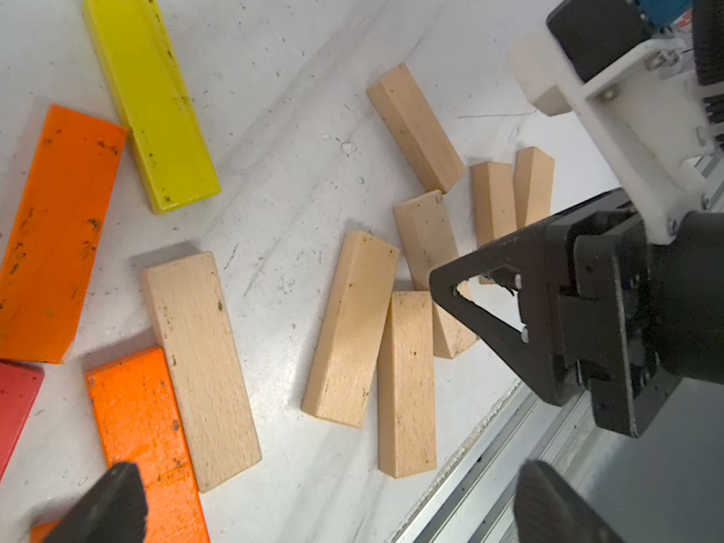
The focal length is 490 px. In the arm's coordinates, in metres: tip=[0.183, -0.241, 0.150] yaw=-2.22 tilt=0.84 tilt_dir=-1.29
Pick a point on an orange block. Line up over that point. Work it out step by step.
Orange block: at (129, 388)
Where the gripper would land: (154, 390)
Offset right in the image ≈ -0.009 m
Offset up in the image ≈ 0.002 m
Image right, in the arm's axes = (cos(yaw), sin(yaw)) = (cos(-2.22), sin(-2.22)) = (-0.605, -0.797)
Image up, in the arm's axes = (-sin(yaw), cos(yaw)) = (0.797, -0.605)
Move = offset right × image right + offset up × image up = -0.009 × (-0.605, -0.797) + 0.002 × (0.797, -0.605) = (0.007, 0.006) m
Goal = tip + move = (0.183, -0.241) + (0.007, 0.006) = (0.190, -0.235) m
Distance to move = √(0.007² + 0.006²) = 0.009 m
Lined up before moving (within 0.02 m)? 0.009 < 0.02, so yes
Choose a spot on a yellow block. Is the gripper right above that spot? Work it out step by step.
Yellow block: at (129, 32)
Where the gripper would land: (154, 390)
Offset right in the image ≈ -0.018 m
Offset up in the image ≈ 0.137 m
Image right, in the arm's axes = (cos(yaw), sin(yaw)) = (cos(-2.22), sin(-2.22)) = (-0.605, -0.797)
Image up, in the arm's axes = (-sin(yaw), cos(yaw)) = (0.797, -0.605)
Move = offset right × image right + offset up × image up = -0.018 × (-0.605, -0.797) + 0.137 × (0.797, -0.605) = (0.120, -0.069) m
Goal = tip + move = (0.183, -0.241) + (0.120, -0.069) = (0.303, -0.310) m
Distance to move = √(0.120² + (-0.069)²) = 0.138 m
Lined up (within 0.02 m)? 0.138 ≥ 0.02, so no
